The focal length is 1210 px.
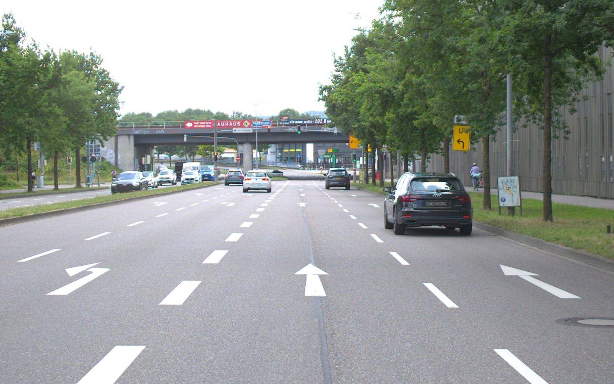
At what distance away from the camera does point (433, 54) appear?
4085 cm

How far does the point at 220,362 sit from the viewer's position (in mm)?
9395

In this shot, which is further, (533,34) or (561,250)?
(533,34)

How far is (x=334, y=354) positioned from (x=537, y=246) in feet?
47.7

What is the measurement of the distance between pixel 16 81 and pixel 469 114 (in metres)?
42.8

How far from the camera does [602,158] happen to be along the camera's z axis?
53233 mm

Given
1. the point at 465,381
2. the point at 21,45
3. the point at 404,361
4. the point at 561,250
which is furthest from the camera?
the point at 21,45

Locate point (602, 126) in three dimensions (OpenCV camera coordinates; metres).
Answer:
(12.99, -2.85, 53.17)

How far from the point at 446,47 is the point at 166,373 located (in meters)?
33.6

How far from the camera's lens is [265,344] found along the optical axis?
1030cm

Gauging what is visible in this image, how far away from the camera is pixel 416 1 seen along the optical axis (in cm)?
4073

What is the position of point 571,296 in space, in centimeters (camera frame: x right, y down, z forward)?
(317, 124, 1451)

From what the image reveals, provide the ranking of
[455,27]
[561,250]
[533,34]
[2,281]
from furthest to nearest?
[455,27] > [533,34] > [561,250] > [2,281]

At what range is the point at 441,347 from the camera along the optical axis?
10356 millimetres

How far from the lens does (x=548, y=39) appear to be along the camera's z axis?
30.7 meters

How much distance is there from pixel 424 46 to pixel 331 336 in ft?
99.3

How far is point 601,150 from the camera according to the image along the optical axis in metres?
53.5

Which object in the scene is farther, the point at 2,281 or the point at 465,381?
the point at 2,281

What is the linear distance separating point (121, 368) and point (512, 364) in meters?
3.04

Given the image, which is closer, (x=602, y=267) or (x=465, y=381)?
(x=465, y=381)

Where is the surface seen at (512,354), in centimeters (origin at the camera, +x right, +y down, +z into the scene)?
(168, 132, 991)

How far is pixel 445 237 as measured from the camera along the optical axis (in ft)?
86.4

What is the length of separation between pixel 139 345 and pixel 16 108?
231 ft
